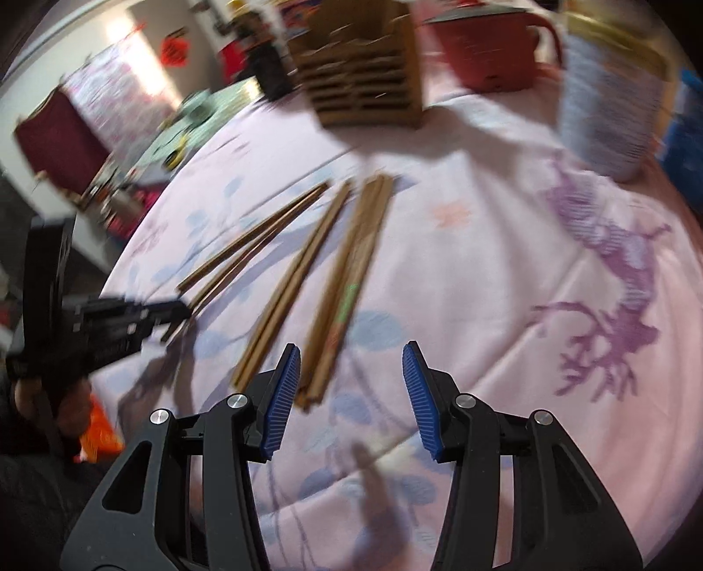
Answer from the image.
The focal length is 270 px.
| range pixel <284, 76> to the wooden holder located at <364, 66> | 0.32m |
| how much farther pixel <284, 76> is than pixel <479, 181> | 0.22m |
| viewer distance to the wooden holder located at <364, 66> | 0.22m |
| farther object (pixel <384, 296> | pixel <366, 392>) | pixel <384, 296> |
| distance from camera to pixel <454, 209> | 0.20m |
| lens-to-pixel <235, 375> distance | 0.18m |
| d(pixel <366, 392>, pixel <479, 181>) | 0.20m |
